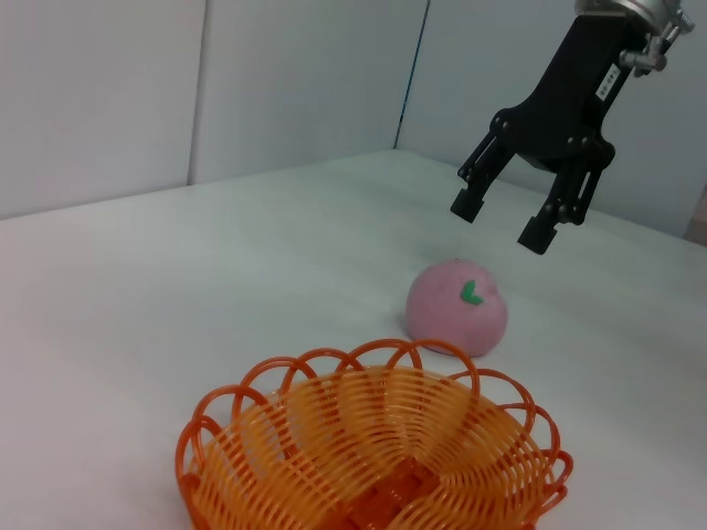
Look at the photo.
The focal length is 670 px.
Operator: Camera-to-point (267, 120) range?
Robot: 0.645 metres.
Operator: Depth of point (697, 250) from the viewer?
Robot: 0.728 metres.
Operator: Determine the distance from point (261, 247) to point (697, 250).
Robot: 0.493 metres.
Operator: What's the camera's distance to point (70, 430)?
Robot: 0.289 metres.
